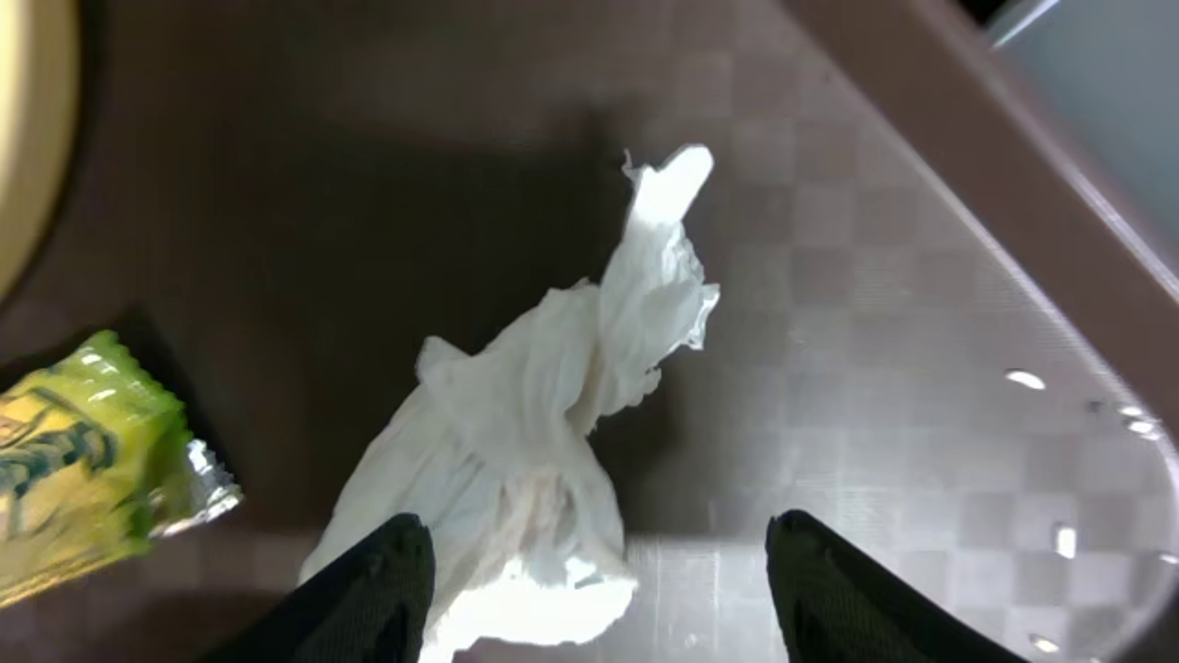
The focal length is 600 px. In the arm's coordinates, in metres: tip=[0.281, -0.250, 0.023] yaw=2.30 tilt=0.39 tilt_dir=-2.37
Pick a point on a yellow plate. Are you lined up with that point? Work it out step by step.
Yellow plate: at (34, 100)
Where the gripper would land: (590, 508)
Error right in the picture ≈ -0.105 m
Error up in the picture ≈ 0.075 m
Picture right, in the arm's axes = (cos(yaw), sin(yaw)) = (cos(2.30), sin(2.30)) = (-0.666, 0.746)
Picture up, in the arm's axes = (-sin(yaw), cos(yaw)) = (-0.746, -0.666)
Move = error right × picture right + error up × picture up = -0.105 × (-0.666, 0.746) + 0.075 × (-0.746, -0.666) = (0.014, -0.128) m
Goal = tip + move = (0.281, -0.250) + (0.014, -0.128) = (0.295, -0.378) m
Length of the move = √(0.014² + (-0.128)²) = 0.129 m
Lined up (within 0.02 m)? 0.129 ≥ 0.02, so no
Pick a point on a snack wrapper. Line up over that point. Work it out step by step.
Snack wrapper: at (113, 481)
Where the gripper would land: (590, 508)
Error right in the picture ≈ -0.098 m
Error up in the picture ≈ 0.000 m
Picture right, in the arm's axes = (cos(yaw), sin(yaw)) = (cos(2.30), sin(2.30)) = (-0.666, 0.746)
Picture up, in the arm's axes = (-sin(yaw), cos(yaw)) = (-0.746, -0.666)
Move = error right × picture right + error up × picture up = -0.098 × (-0.666, 0.746) + 0.000 × (-0.746, -0.666) = (0.065, -0.073) m
Goal = tip + move = (0.281, -0.250) + (0.065, -0.073) = (0.346, -0.323) m
Length of the move = √(0.065² + (-0.073)²) = 0.098 m
Lined up before the move (within 0.02 m)? 0.098 ≥ 0.02, so no
